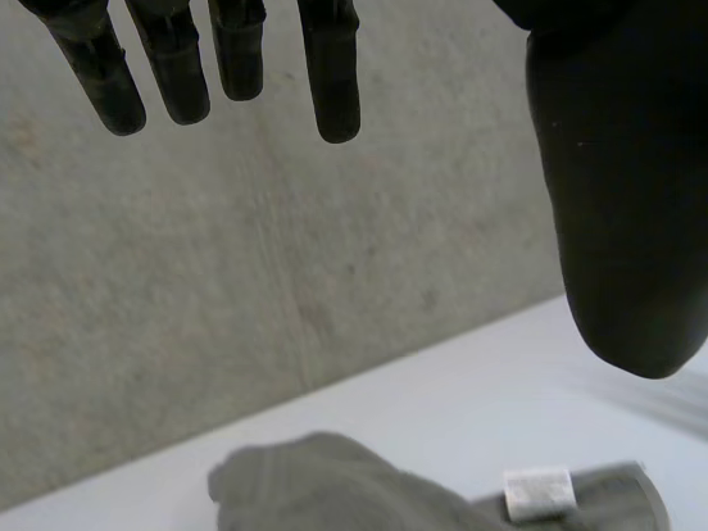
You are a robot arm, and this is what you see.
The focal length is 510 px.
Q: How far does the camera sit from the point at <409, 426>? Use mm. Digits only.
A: 572
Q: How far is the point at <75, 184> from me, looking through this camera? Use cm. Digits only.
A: 56.9
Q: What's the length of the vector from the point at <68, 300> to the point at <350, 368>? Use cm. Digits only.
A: 37.7
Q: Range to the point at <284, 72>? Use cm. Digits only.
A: 65.4
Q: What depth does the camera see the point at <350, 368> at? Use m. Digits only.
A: 0.725
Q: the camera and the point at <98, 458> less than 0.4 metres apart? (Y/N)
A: N
